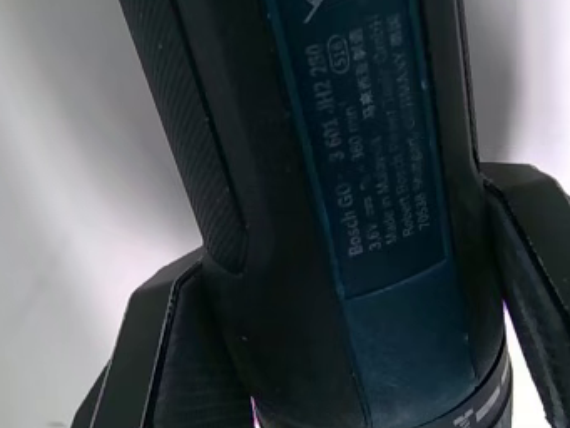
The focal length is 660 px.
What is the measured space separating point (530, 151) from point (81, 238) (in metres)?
0.074

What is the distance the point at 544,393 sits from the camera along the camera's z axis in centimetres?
7.5

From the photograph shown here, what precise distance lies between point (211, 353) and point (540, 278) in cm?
3.9

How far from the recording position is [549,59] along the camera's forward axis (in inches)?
3.74

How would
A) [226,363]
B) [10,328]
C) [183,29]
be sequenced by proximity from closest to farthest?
[183,29] → [226,363] → [10,328]

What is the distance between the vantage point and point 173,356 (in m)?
0.071

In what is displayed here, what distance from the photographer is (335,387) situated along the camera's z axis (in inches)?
3.13

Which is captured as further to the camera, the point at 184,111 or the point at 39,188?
the point at 39,188

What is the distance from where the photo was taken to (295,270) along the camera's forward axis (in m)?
0.071

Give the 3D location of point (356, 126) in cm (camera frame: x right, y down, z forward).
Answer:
(0.7, -0.9, 6.4)

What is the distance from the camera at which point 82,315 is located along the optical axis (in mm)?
117

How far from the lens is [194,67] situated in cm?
6.2

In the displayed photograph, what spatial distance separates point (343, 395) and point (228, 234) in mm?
25

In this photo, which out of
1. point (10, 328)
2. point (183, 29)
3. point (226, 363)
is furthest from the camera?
point (10, 328)

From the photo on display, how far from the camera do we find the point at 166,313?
7.6 cm

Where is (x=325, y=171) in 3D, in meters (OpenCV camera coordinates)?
(0.004, -0.004, 0.065)

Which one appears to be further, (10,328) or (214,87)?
(10,328)

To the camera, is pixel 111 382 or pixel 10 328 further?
pixel 10 328

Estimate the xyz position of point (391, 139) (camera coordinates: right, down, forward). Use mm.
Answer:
(11, -8, 66)

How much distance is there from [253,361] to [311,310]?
0.043 ft

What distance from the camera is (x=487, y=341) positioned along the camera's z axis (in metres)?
0.084
